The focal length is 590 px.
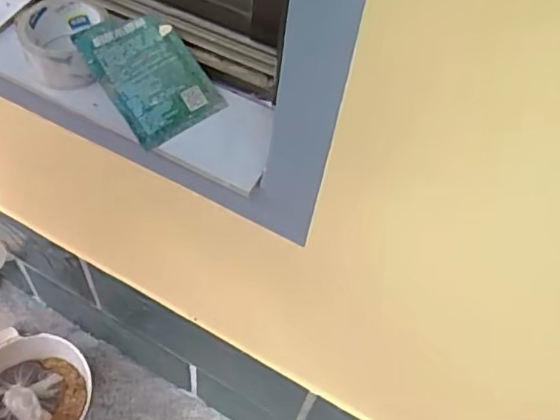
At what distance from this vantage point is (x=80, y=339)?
1.239 m

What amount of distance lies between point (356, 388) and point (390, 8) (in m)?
0.506

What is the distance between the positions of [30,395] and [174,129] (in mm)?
752

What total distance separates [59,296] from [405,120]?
33.05 inches

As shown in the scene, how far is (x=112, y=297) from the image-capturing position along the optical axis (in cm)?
98.7

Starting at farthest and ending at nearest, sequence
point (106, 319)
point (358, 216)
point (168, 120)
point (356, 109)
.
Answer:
point (106, 319) > point (358, 216) > point (356, 109) > point (168, 120)

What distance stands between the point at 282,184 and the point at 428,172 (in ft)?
0.692

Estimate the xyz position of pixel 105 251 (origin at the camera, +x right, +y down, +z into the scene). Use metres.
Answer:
(-0.272, 0.065, 0.899)

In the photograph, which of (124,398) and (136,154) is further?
(124,398)

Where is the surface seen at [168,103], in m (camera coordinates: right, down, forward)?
(-0.109, -0.104, 0.563)

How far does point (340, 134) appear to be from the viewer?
26.27 inches

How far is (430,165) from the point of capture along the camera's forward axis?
0.669 meters

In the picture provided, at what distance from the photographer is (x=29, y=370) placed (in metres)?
1.116

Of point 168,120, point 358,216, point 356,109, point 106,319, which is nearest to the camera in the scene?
point 168,120

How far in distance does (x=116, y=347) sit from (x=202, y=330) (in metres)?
0.413

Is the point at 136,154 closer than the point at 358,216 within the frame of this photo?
Yes

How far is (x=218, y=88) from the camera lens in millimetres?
596

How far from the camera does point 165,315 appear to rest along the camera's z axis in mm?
913

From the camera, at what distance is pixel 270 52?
606mm

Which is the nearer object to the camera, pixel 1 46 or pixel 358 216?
pixel 1 46

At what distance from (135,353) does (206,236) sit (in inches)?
19.13

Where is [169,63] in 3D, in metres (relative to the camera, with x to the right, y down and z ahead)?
(-0.112, -0.148, 0.581)

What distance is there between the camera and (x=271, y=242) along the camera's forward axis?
2.572ft
